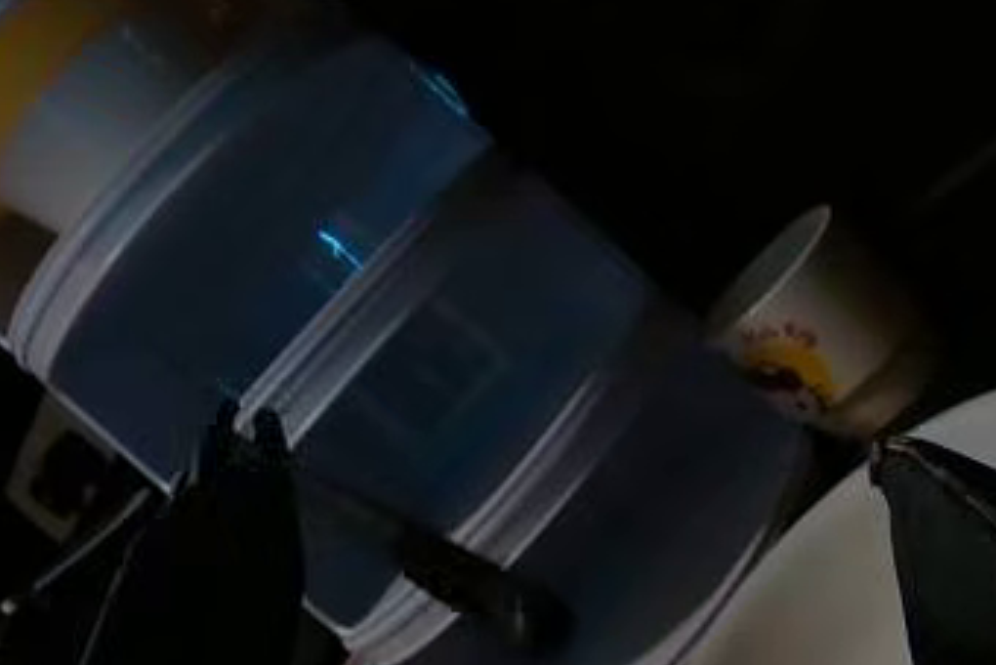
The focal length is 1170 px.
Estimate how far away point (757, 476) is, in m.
0.53
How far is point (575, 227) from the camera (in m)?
0.56
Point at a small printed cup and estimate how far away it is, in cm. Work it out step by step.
Position in the image: (812, 323)
Opposite edges: (755, 262), (902, 409)
Apparent span = √((902 − 755)² + (409 − 262)²) = 208 px
Real span ≈ 9.6 cm
Depth = focal length × real span / apparent span = 1170 × 9.6 / 208 = 54.0 cm
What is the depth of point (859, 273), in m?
0.50
